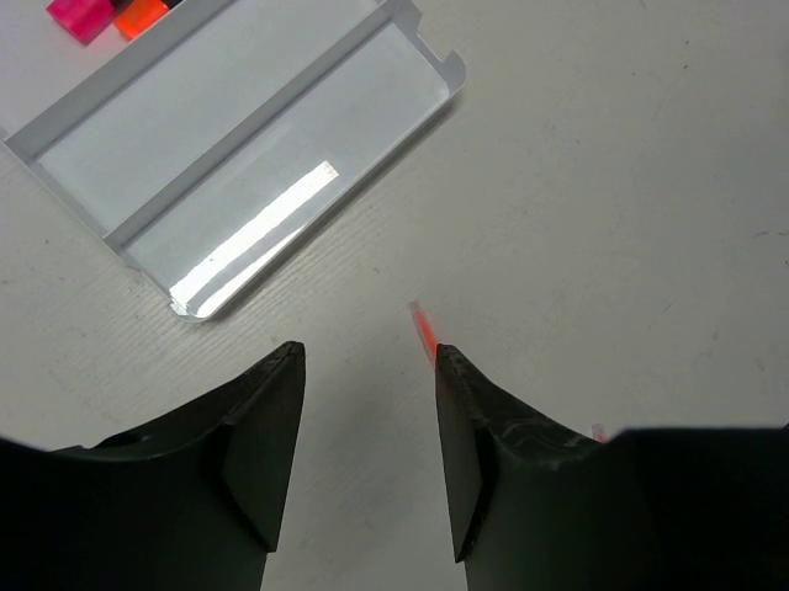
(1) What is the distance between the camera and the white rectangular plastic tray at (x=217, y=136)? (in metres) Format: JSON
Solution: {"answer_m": 0.339}
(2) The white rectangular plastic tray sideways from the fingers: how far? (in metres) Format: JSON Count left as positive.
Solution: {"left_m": 0.114}
